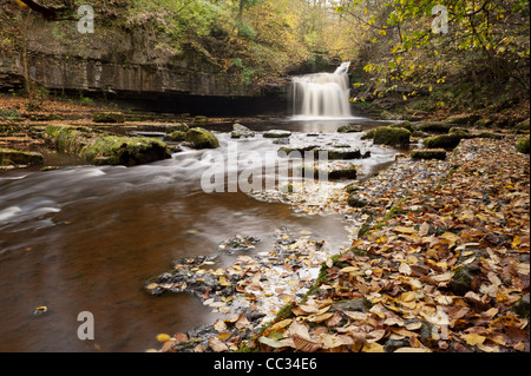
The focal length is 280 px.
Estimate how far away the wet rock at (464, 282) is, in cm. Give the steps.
Opposite edges: (447, 285), (478, 284)
Physical size ≈ 23.8 cm
Size in the image = √((478 - 447)² + (285 - 284)²) = 31 px
Depth = focal length · physical size / size in the image = 280 · 23.8 / 31 = 215.0 cm
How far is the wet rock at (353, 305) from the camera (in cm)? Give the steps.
Opposite edges: (332, 304), (372, 305)
Physical size ≈ 29.4 cm
Size in the image = √((372 - 332)² + (305 - 304)²) = 40 px
Depth = focal length · physical size / size in the image = 280 · 29.4 / 40 = 205.8 cm
